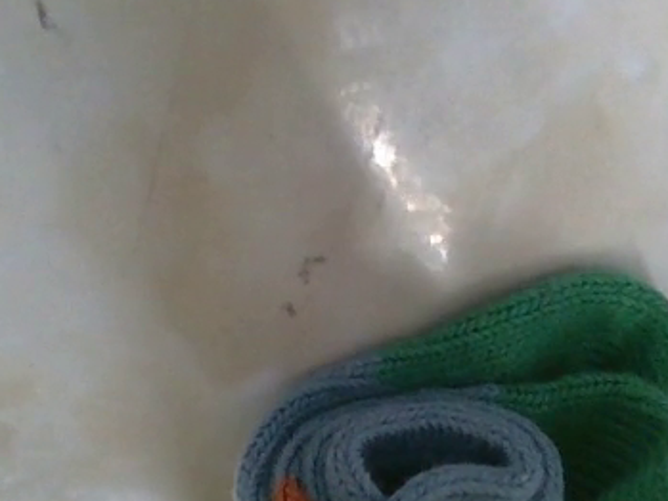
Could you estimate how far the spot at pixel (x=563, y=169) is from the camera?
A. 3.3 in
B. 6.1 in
A.
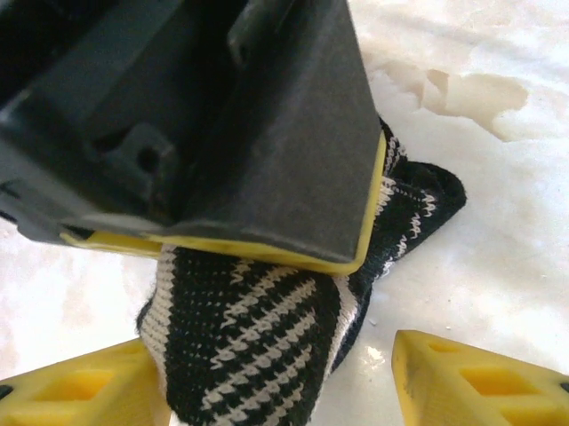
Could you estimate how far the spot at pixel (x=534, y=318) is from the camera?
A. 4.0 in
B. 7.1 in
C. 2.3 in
A.
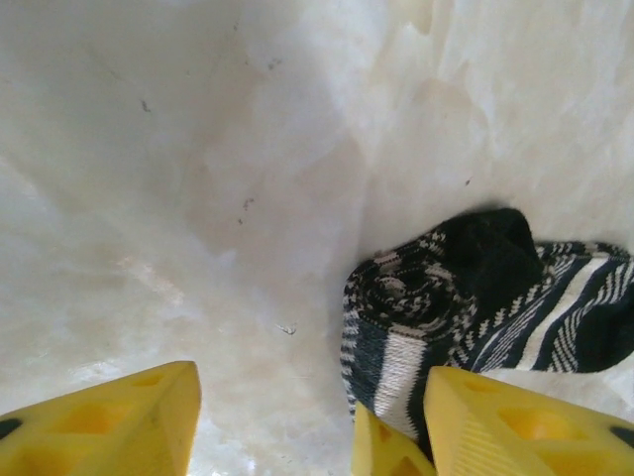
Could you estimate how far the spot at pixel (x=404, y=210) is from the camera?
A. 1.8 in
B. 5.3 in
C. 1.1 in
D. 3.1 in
B.
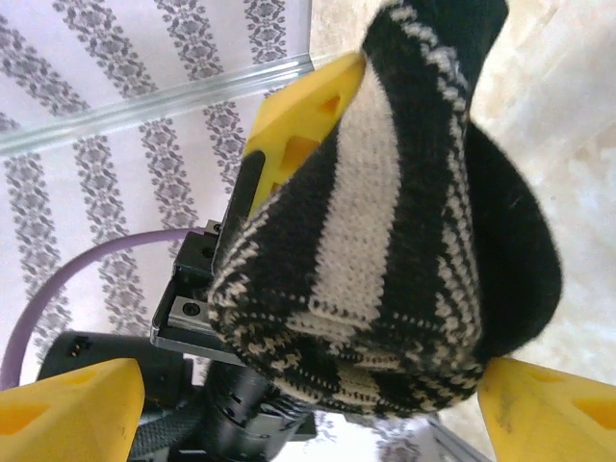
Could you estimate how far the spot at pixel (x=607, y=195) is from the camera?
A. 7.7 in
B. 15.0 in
A.
